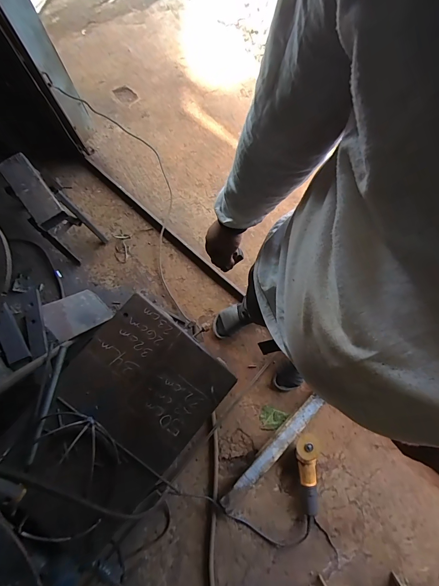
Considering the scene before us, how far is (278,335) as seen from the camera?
1.536 ft

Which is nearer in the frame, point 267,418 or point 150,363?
point 150,363

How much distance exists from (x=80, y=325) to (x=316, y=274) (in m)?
1.003

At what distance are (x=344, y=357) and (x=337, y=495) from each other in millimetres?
1220

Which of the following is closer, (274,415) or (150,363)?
(150,363)

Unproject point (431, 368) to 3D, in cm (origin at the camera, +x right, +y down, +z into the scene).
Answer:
(14.0, 5.0, 20.0)

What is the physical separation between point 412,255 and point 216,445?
1.188 meters

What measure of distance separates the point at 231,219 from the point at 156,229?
0.904 m

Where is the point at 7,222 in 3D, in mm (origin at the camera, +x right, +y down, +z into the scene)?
(-918, -308, 1302)

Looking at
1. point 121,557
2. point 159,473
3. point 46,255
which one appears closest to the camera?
point 159,473

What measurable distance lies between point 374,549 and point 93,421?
1.189 meters

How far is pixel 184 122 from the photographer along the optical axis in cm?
154.5

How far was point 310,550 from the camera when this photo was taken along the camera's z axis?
1.133m

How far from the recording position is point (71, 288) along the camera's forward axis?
128.6cm

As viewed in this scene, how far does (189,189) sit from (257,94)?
1.197 metres

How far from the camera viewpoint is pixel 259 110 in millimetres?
297

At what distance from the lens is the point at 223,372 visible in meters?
0.715

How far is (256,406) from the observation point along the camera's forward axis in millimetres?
1215

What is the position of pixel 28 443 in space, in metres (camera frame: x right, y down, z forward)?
(-0.421, 0.332, 0.673)

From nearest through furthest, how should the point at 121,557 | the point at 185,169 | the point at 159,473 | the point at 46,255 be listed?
the point at 159,473 < the point at 121,557 < the point at 46,255 < the point at 185,169

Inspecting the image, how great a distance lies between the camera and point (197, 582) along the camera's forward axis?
1.125m

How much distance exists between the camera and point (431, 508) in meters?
1.172

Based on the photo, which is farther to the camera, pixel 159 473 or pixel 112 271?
pixel 112 271
